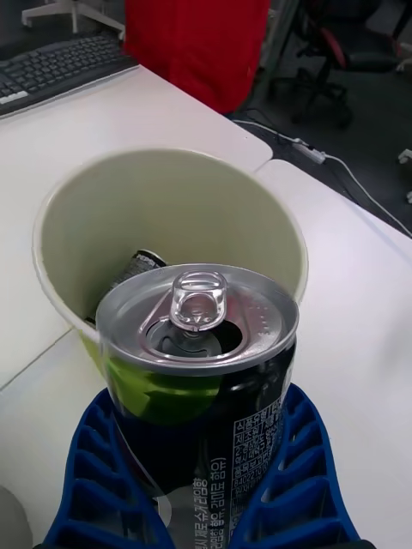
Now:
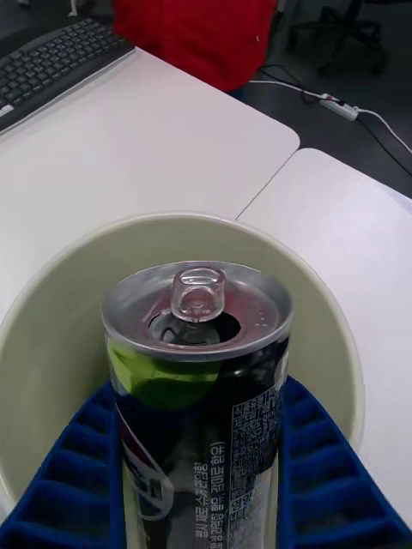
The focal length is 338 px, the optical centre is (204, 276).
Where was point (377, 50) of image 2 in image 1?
[343, 108]
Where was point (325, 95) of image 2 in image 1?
[297, 140]
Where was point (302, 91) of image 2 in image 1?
[277, 134]
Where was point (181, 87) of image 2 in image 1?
[176, 99]
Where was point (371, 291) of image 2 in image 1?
[324, 271]
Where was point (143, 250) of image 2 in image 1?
[150, 178]
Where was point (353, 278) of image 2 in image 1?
[310, 260]
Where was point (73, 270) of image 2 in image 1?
[99, 178]
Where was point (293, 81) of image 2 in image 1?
[270, 124]
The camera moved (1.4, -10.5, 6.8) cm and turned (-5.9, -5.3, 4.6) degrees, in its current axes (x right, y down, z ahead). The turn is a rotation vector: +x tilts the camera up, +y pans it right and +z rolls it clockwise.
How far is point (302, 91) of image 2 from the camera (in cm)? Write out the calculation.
Match in image 1: (277, 134)
Lens distortion: small
Without the rotation = (277, 134) rotated by (5.9, 5.3, -4.6) degrees = (301, 80)
Parallax in y = 80 - 91 = -11 px
Pixels from centre = 80 - 276 = -196 px
Depth = (focal length * move down - pixels from centre * move ahead) / parallax = (338 * (-10.5) - (-196) * 6.8) / (-11) = (-3549 - (-1332.8)) / (-11) = -2216.2 / (-11) = 201.5 cm
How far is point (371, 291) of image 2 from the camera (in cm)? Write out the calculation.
Match in image 1: (324, 271)
Lens distortion: small
Without the rotation = (324, 271) rotated by (5.9, 5.3, -4.6) degrees = (359, 224)
Parallax in y = 224 - 291 = -67 px
Pixels from centre = 224 - 276 = -52 px
Depth = (focal length * move down - pixels from centre * move ahead) / parallax = (338 * (-10.5) - (-52) * 6.8) / (-67) = (-3549 - (-353.6)) / (-67) = -3195.4 / (-67) = 47.7 cm
